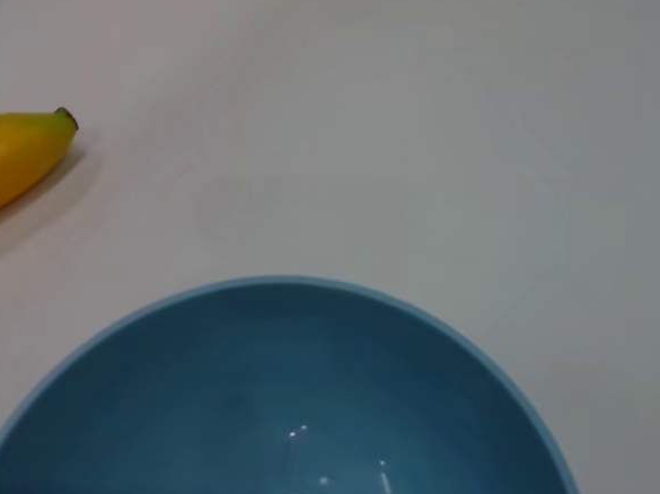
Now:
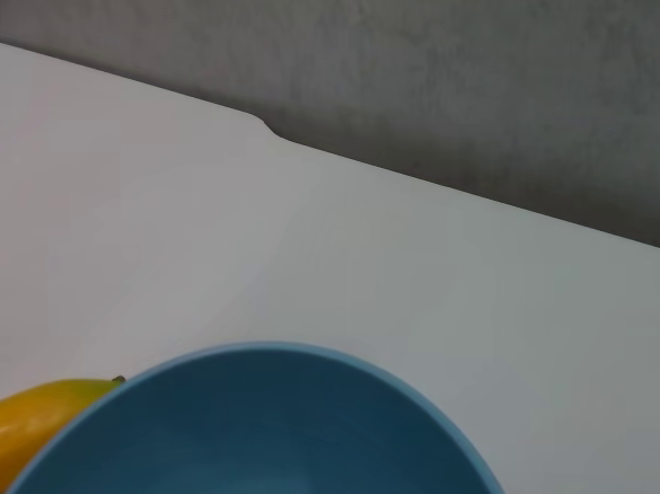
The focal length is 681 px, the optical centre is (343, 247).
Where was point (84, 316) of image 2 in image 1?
[50, 74]
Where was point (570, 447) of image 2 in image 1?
[582, 183]
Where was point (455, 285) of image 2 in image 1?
[461, 33]
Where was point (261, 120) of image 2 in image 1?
out of view
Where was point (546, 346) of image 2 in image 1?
[561, 89]
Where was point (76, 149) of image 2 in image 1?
out of view
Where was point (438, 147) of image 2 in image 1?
out of view
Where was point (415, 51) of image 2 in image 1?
out of view
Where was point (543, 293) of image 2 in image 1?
[560, 37]
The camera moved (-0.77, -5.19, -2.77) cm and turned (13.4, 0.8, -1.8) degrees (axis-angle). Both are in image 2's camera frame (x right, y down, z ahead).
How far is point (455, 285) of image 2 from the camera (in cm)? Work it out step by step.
In image 1: (461, 33)
Lens distortion: small
With the camera's turn undone = (461, 33) rotated by (-13.4, -0.8, 1.8) degrees = (450, 203)
Shift in y = 203 - 285 = -82 px
Pixels from centre = 203 - 247 = -44 px
Depth = (focal length * move down - pixels from centre * move ahead) / shift = (681 * (-5.19) - (-44) * (-2.77)) / (-82) = (-3534.39 - 121.88) / (-82) = -3656.27 / (-82) = 44.6 cm
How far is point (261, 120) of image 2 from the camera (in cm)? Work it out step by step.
In image 1: out of view, so can't triangulate
Depth by eye ~ 61.5 cm
